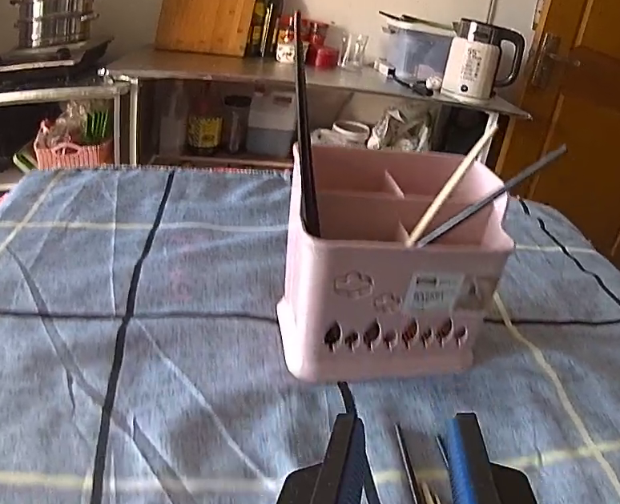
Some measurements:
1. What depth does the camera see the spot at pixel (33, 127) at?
128.3 cm
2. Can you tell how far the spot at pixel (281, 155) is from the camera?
164.0 cm
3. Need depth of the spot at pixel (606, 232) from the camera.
170.3 cm
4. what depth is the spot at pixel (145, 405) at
30.0 cm
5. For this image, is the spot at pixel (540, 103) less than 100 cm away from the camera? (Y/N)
N
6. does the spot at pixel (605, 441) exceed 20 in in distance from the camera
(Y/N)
N
